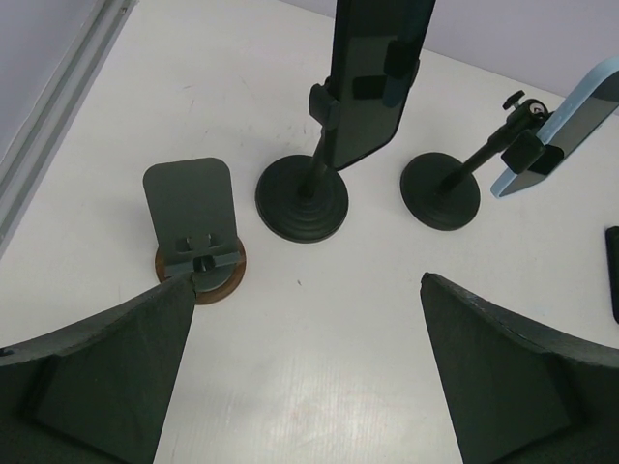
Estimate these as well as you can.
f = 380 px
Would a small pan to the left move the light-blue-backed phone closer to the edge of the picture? yes
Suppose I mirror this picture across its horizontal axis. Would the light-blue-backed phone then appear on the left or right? right
